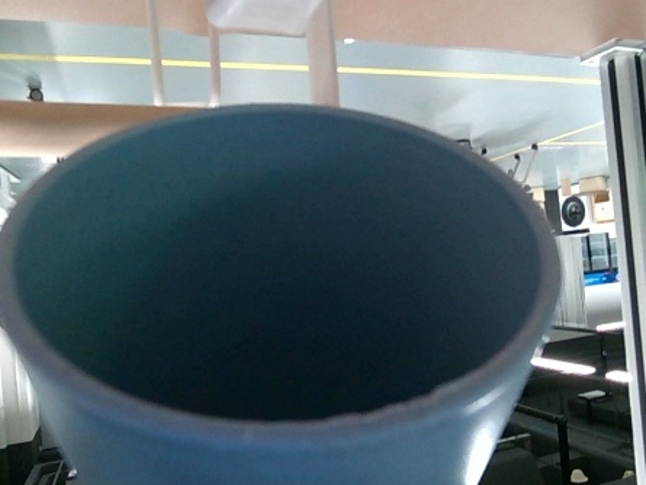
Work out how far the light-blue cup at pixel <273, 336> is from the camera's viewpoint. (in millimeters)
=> Roughly 162 mm
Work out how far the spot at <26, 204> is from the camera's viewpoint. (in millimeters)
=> Roughly 101 mm
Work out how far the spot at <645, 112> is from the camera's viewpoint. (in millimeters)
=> Roughly 650 mm
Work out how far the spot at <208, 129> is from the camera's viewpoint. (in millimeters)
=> Roughly 130 mm
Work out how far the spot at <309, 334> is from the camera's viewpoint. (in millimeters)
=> Roughly 160 mm
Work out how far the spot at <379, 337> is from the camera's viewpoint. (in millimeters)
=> Roughly 155 mm
